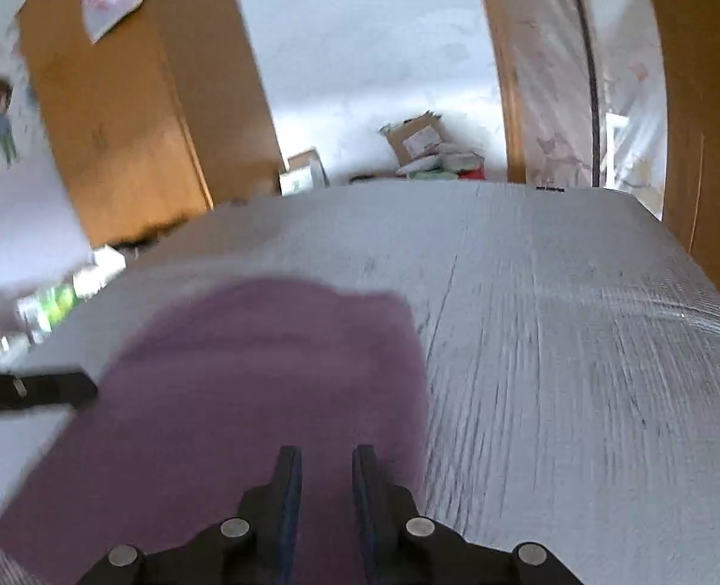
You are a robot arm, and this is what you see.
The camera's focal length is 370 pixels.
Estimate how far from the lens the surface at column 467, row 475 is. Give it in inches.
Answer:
6.0 inches, roughly.
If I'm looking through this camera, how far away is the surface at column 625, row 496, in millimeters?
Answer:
Roughly 120 millimeters from the viewpoint.
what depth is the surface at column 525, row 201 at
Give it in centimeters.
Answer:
Maybe 47.1 centimeters.
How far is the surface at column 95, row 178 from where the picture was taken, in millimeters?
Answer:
It's about 1149 millimeters away.
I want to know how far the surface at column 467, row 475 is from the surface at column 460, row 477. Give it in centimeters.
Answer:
That's roughly 0.4 centimeters.
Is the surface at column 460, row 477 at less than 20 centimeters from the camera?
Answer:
Yes.
